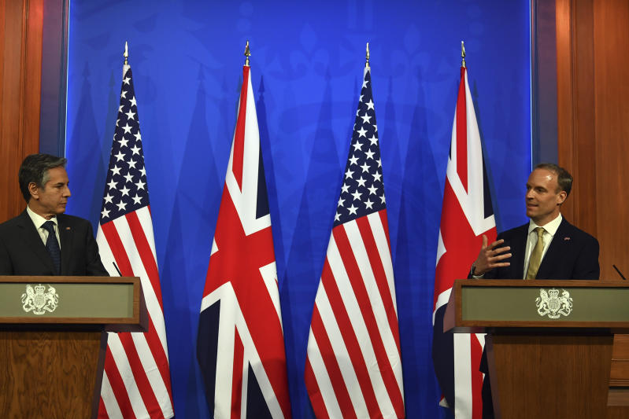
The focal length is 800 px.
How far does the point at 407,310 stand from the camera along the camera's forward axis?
474 cm

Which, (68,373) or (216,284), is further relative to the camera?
(216,284)

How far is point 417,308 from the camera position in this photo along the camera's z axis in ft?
15.6

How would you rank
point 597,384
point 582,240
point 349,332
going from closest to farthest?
point 597,384 < point 582,240 < point 349,332

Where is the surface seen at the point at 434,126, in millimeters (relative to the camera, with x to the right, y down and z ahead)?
(734, -504, 4862)

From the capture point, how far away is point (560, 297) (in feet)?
9.11

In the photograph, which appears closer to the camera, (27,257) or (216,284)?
(27,257)

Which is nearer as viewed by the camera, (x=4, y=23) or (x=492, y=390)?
(x=492, y=390)

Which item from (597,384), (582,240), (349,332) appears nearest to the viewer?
(597,384)

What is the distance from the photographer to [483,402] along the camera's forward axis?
3.49 metres

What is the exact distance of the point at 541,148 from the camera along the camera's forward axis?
15.4 ft

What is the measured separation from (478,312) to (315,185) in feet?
7.18

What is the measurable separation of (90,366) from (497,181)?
2794 mm

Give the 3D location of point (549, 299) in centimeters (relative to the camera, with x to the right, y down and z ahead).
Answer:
(81, 31, 277)

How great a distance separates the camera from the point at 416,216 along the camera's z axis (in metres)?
4.80

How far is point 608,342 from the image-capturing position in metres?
2.87

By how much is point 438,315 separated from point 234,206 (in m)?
1.30

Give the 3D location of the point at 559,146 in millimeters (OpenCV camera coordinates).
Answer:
(1441, -371, 4707)

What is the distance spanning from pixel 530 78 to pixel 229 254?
2113 mm

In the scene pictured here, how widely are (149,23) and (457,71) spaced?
1.93 meters

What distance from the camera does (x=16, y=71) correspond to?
4.75 meters

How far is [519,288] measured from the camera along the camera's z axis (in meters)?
2.77

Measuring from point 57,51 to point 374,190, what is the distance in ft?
6.86
